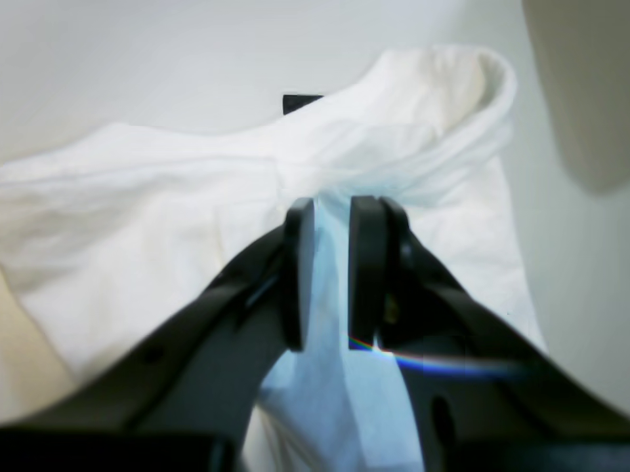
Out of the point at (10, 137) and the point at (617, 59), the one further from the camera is the point at (617, 59).
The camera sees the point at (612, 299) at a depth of 23 cm.
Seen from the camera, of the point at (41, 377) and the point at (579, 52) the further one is the point at (579, 52).
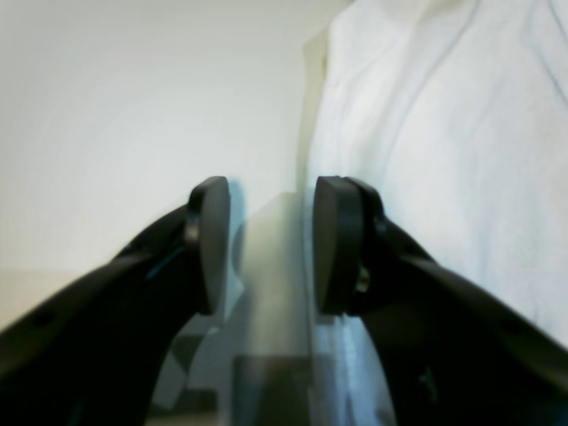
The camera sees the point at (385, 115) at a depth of 14 cm.
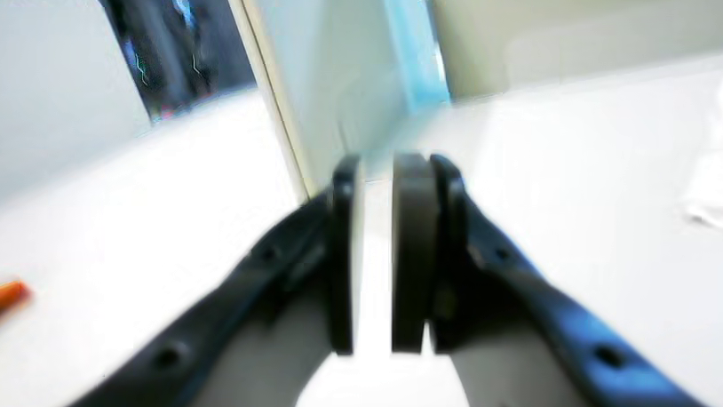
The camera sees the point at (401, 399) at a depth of 25 cm.
